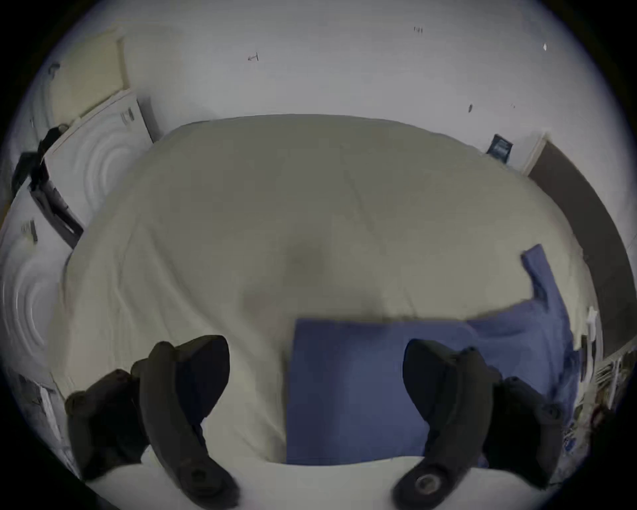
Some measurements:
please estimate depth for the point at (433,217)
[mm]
about 258 millimeters
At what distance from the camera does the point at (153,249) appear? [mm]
about 226 millimeters
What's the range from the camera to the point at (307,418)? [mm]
about 127 millimeters
